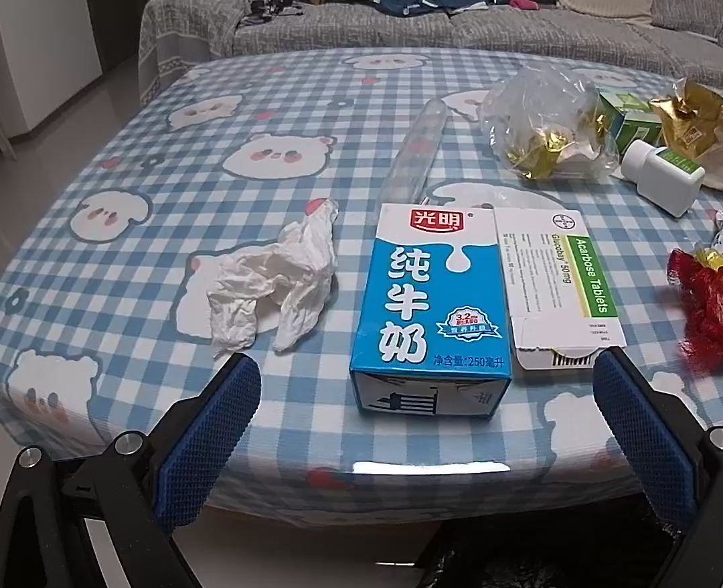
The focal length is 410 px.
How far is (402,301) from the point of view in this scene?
7.17 inches

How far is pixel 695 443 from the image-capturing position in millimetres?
58

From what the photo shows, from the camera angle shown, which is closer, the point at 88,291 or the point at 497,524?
the point at 88,291

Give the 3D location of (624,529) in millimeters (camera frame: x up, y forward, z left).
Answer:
(-250, 303, -248)

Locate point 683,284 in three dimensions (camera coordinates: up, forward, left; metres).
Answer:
(0.000, 0.195, -0.194)

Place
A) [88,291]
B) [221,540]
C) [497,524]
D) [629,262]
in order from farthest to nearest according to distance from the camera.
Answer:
[221,540], [497,524], [88,291], [629,262]

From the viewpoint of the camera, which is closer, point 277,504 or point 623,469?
point 623,469

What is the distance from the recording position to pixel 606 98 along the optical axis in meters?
0.31

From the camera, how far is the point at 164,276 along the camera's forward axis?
0.26 metres

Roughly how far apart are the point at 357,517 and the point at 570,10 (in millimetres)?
1572

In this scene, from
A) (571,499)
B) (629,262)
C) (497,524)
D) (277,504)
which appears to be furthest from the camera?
(497,524)

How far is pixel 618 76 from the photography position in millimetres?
480

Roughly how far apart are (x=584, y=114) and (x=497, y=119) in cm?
7.5

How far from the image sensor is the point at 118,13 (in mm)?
2196

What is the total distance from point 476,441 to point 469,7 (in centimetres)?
126.6

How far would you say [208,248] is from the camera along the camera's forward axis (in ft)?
0.91

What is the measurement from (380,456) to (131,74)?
3.37 m

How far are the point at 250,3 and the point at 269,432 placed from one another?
130.7 cm

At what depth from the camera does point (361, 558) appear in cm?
51.5

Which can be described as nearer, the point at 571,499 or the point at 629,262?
the point at 571,499

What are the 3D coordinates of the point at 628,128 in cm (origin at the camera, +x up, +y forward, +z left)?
(14.3, 28.7, -23.4)

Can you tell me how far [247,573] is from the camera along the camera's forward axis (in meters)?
0.51

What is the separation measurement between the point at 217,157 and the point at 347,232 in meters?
0.18
